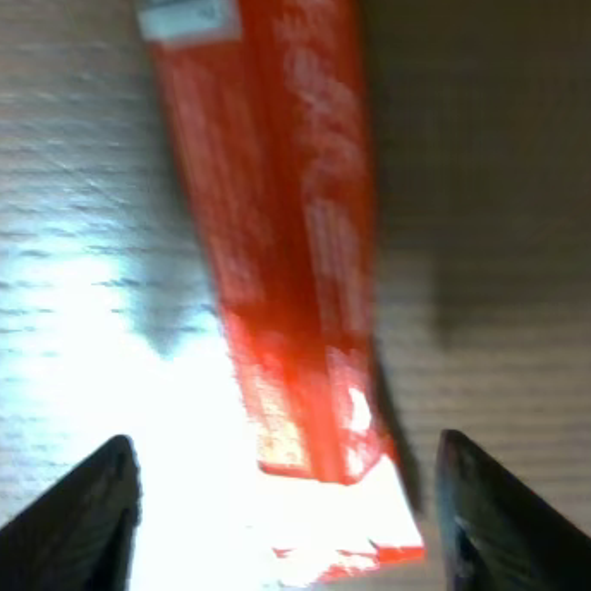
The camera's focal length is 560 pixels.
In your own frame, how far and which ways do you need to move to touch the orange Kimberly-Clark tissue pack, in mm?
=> 4 mm to the left, then 70 mm up, then 18 mm forward
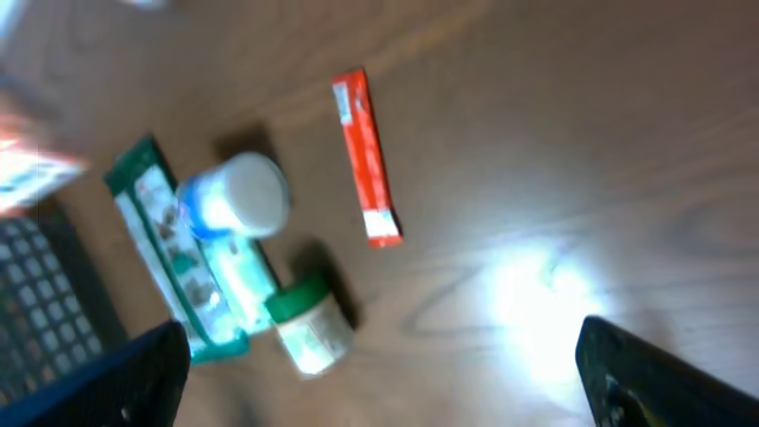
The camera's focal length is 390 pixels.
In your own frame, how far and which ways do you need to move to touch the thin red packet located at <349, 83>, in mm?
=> 25 mm to the left, then 34 mm up, then 276 mm forward
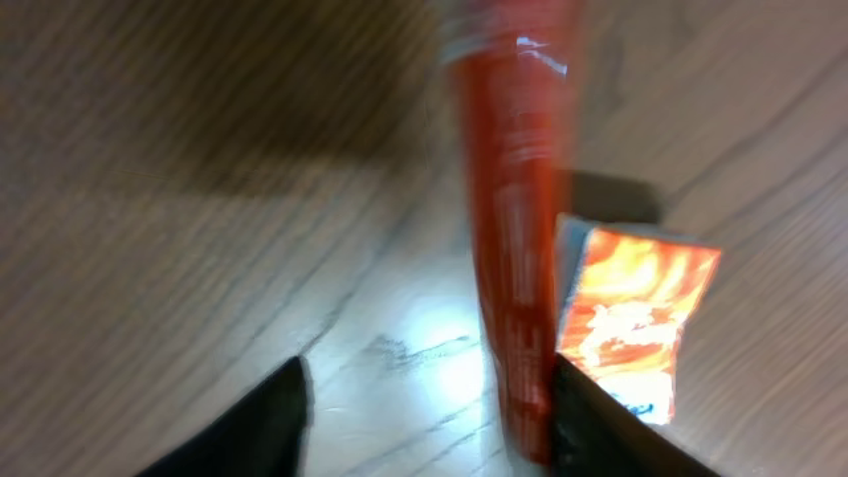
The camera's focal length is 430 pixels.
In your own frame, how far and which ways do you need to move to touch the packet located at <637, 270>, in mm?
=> 73 mm to the right, then 1 mm up, then 55 mm forward
